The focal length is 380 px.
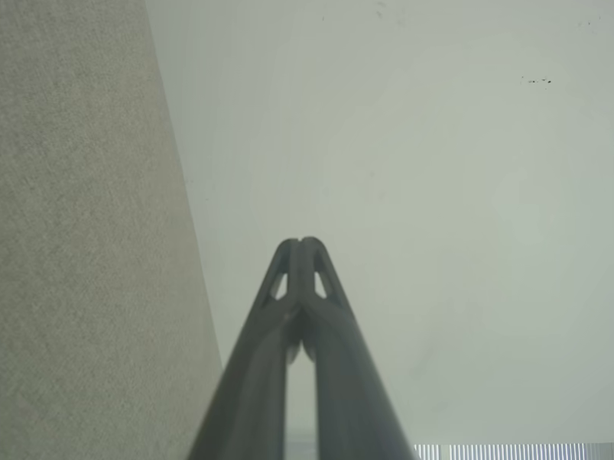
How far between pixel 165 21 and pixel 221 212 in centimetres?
32.9

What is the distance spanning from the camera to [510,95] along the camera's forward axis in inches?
22.07

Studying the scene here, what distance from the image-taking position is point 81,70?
0.222 meters

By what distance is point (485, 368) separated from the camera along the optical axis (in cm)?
83.6

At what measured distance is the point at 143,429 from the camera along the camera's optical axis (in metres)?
0.303

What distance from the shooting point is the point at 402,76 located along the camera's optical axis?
558 millimetres

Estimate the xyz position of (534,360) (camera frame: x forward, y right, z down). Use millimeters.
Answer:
(812, 498, 286)

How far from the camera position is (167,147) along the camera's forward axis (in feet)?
1.174

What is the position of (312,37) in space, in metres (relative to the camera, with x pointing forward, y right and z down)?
(0.529, 0.007, -0.277)

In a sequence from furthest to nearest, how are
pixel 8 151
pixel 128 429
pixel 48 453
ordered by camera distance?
pixel 128 429 → pixel 48 453 → pixel 8 151

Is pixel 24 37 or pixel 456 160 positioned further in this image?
pixel 456 160

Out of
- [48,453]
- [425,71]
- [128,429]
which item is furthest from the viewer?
[425,71]

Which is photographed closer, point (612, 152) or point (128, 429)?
point (128, 429)

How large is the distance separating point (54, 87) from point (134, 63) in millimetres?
106

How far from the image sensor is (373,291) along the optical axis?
814mm

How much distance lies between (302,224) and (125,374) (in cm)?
48.5

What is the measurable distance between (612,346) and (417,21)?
0.776 m

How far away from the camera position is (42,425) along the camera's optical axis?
7.65 inches

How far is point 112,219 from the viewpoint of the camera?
0.843 ft

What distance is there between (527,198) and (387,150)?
25.7 centimetres

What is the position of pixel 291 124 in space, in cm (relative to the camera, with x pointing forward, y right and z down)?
(60.8, -2.5, -17.3)

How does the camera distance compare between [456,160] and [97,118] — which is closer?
[97,118]

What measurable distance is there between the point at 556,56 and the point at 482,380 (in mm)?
681
